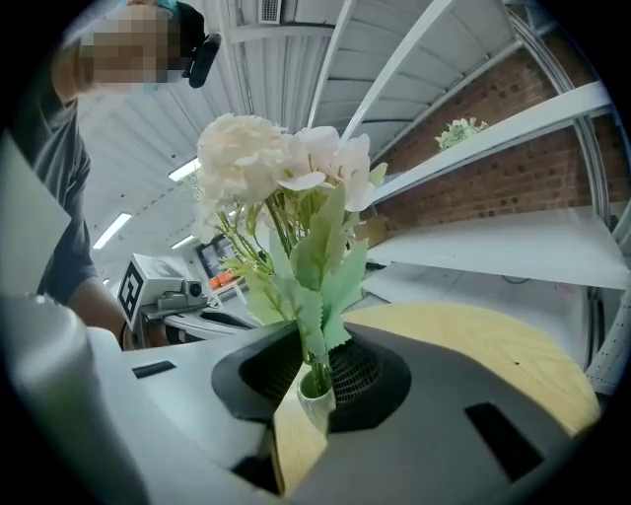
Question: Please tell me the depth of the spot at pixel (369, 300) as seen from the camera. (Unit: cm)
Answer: 157.1

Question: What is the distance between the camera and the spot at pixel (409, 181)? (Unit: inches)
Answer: 22.5

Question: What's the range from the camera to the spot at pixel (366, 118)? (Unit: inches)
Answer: 26.6

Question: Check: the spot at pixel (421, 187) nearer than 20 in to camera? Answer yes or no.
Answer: No

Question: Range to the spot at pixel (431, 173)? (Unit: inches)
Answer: 18.1

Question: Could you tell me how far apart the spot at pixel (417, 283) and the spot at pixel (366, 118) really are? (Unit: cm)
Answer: 130.6

